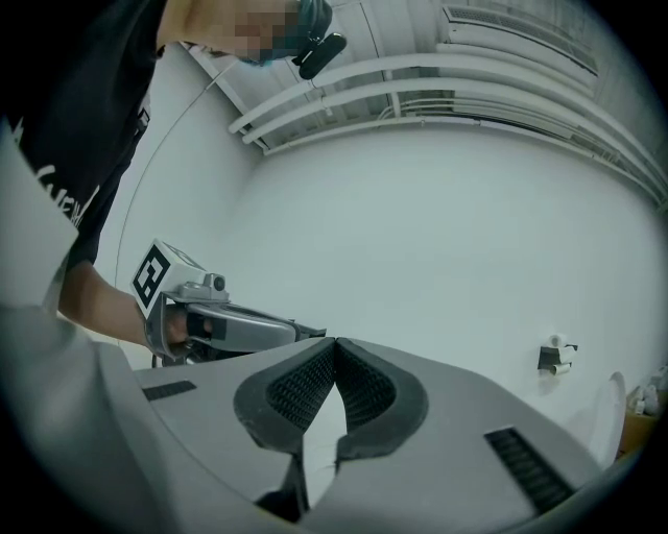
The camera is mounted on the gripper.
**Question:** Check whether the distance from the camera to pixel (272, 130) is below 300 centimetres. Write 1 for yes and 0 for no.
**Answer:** 1

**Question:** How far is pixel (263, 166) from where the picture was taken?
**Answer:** about 151 centimetres

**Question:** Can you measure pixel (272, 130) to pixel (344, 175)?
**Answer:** about 135 centimetres

